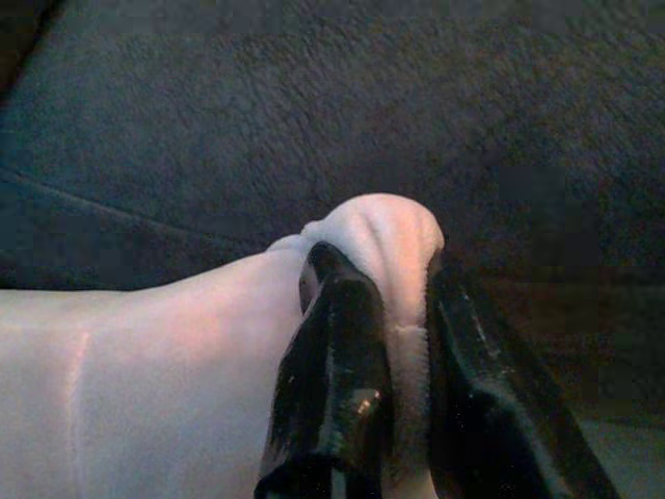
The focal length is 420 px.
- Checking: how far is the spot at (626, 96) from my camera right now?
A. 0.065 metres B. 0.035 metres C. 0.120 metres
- C.
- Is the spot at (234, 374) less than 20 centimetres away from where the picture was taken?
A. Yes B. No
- A.
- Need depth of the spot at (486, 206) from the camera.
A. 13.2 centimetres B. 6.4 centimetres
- A.
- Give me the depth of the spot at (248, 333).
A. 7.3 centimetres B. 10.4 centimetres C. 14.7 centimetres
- B.
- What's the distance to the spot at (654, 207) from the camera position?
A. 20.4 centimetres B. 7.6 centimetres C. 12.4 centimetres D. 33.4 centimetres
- C.
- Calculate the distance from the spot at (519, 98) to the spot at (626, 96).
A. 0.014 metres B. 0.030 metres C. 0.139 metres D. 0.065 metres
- B.
